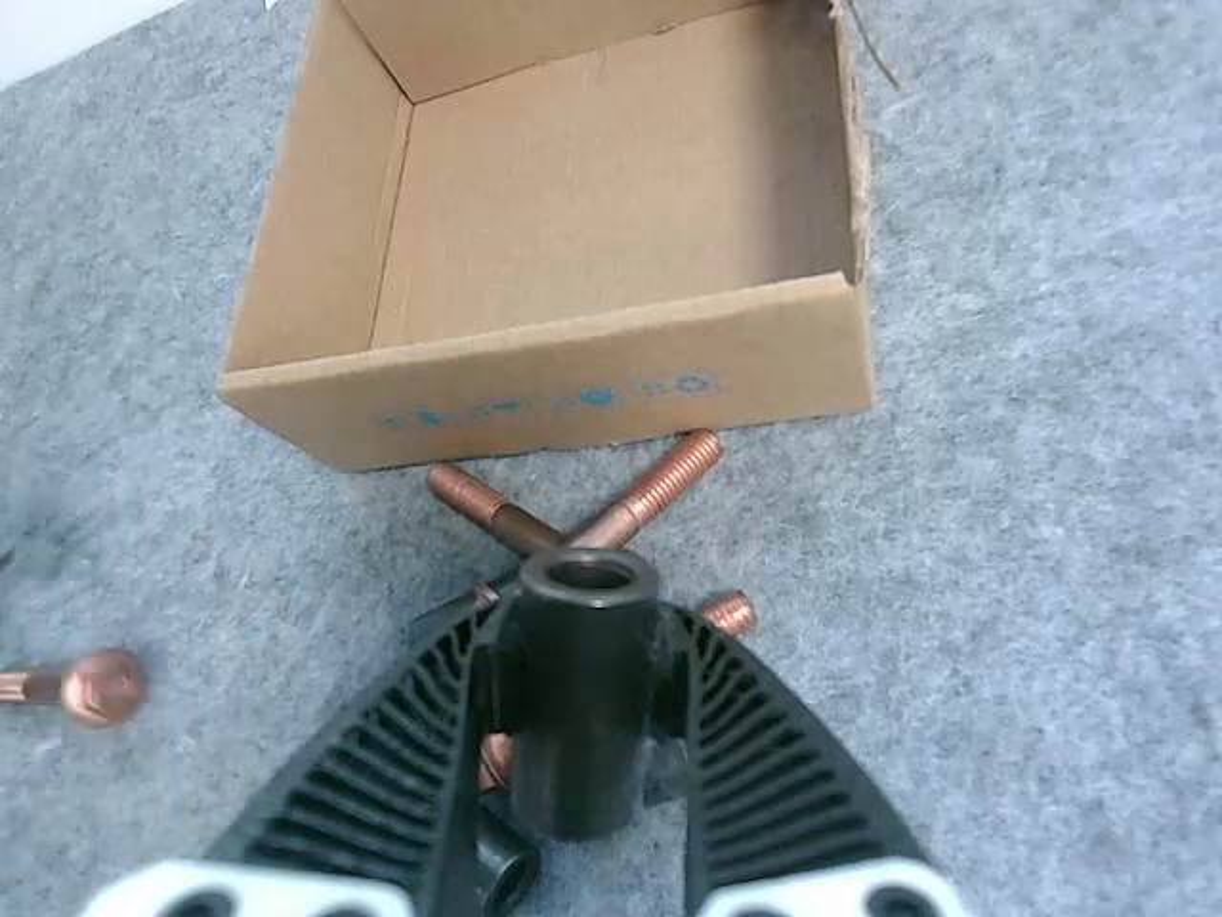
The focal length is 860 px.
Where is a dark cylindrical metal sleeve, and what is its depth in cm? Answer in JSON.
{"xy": [583, 616], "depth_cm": 10.9}
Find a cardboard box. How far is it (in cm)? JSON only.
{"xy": [562, 220], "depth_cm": 26.3}
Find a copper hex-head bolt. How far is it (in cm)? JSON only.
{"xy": [100, 688], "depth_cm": 22.7}
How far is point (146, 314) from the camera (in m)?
0.319
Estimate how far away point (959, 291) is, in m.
0.211
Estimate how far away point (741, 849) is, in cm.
8.2
